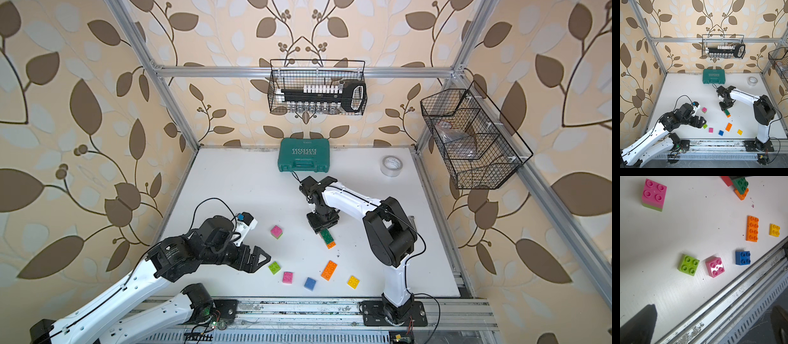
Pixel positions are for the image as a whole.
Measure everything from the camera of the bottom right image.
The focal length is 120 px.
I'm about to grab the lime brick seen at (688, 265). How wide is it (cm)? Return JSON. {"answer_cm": 3.5}
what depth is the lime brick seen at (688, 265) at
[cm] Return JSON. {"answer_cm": 22.8}
